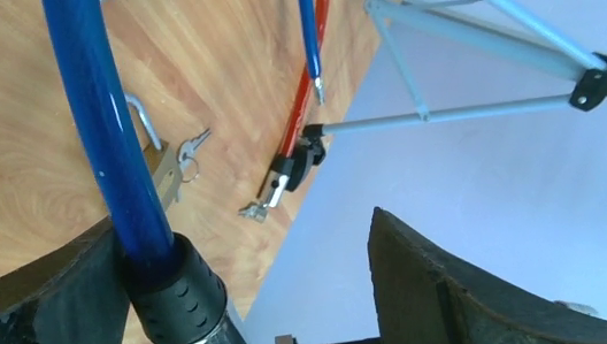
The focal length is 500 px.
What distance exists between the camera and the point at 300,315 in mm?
848

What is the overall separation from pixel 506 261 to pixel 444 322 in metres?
0.810

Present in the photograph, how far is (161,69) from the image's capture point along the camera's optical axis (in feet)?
0.961

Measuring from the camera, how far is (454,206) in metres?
0.868

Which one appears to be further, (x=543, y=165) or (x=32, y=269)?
(x=543, y=165)

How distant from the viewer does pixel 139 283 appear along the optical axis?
0.118m

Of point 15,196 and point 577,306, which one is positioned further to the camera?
point 577,306

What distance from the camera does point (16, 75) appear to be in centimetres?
19.5

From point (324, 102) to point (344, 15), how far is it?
13.3 cm

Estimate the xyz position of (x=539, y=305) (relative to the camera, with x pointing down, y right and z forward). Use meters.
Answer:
(0.022, 0.038, 0.085)

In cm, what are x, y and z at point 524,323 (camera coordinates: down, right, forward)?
(2.1, 3.1, 7.3)

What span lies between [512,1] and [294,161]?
29.1 centimetres

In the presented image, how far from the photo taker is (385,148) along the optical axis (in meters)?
0.905

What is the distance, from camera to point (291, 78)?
0.525m

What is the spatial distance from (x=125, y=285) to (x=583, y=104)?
1.729ft

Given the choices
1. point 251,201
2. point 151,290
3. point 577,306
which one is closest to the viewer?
point 151,290

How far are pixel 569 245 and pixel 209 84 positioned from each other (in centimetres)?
70.6

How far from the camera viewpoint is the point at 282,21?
0.435 metres

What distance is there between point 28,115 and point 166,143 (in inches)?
4.31

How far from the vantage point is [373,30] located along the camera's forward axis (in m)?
0.797

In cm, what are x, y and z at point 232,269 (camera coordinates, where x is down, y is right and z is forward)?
(12.1, -8.9, 61.4)

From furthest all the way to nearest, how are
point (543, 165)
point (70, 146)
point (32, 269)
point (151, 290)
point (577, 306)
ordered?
1. point (543, 165)
2. point (577, 306)
3. point (70, 146)
4. point (151, 290)
5. point (32, 269)

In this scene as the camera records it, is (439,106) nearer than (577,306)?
No
